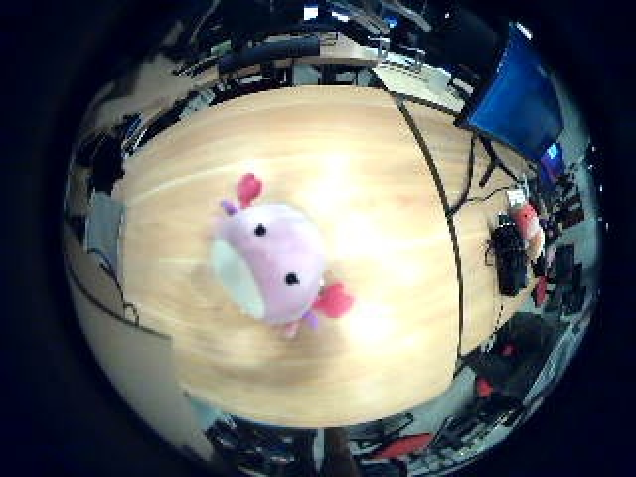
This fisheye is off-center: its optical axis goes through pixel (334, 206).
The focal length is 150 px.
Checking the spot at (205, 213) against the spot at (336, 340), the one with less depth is the spot at (336, 340).
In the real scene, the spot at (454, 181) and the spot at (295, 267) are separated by 41 cm, point to point.
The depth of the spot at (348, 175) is 23 cm.
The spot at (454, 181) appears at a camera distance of 30 cm.
